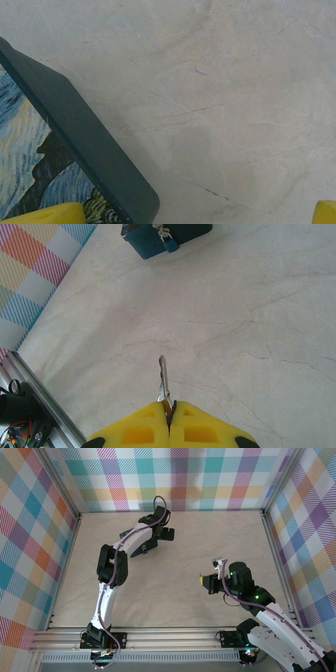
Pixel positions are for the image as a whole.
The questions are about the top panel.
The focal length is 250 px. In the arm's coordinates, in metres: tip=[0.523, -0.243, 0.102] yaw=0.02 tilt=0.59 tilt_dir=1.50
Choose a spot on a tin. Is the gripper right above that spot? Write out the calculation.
Tin: pixel (94, 159)
Where the gripper would land: (191, 187)
Error right in the picture ≈ -0.044 m
Error up in the picture ≈ 0.021 m
Picture right, in the arm's axes = (cos(yaw), sin(yaw)) = (cos(0.02), sin(0.02)) = (1.000, 0.020)
Picture up, in the arm's axes = (-sin(yaw), cos(yaw)) = (-0.020, 1.000)
Move = error right × picture right + error up × picture up = -0.044 × (1.000, 0.020) + 0.021 × (-0.020, 1.000) = (-0.044, 0.020) m
New position = tip + move = (0.523, -0.243) + (-0.044, 0.020) = (0.479, -0.223) m
Length of the move = √((-0.044)² + 0.020²) = 0.048 m
Lined up (within 0.02 m)? 0.048 ≥ 0.02, so no
